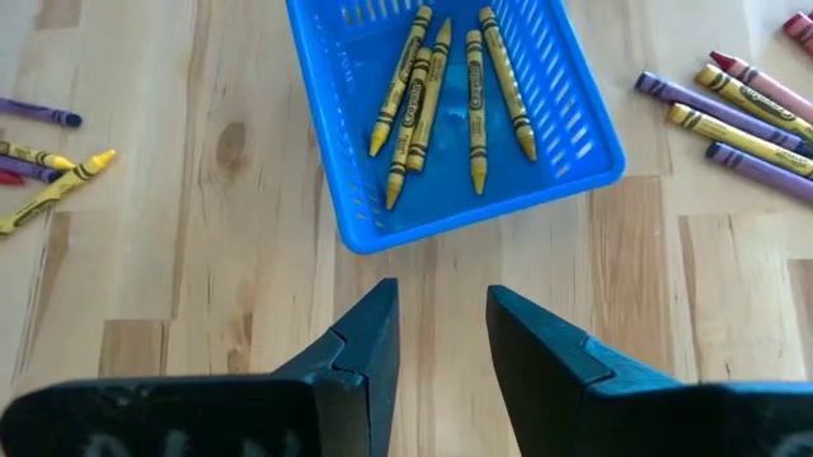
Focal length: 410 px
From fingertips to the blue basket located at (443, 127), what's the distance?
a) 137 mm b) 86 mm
a) 137 mm
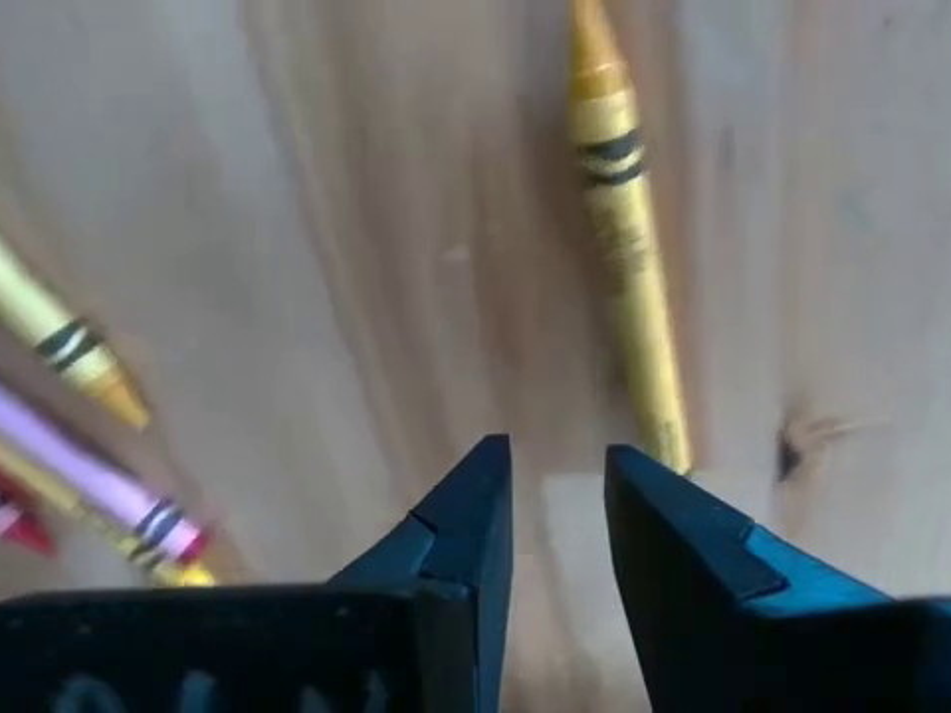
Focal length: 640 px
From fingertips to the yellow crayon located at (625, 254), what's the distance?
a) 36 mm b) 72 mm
a) 36 mm
